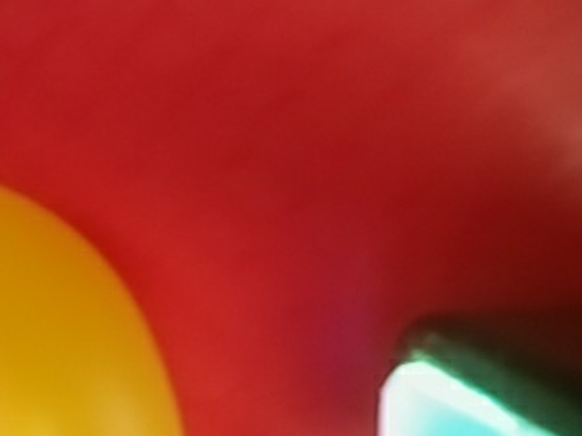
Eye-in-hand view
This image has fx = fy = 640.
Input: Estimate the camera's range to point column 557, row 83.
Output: 6.7 cm.
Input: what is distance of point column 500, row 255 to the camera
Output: 7.1 cm.
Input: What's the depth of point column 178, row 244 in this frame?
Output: 7.1 cm.
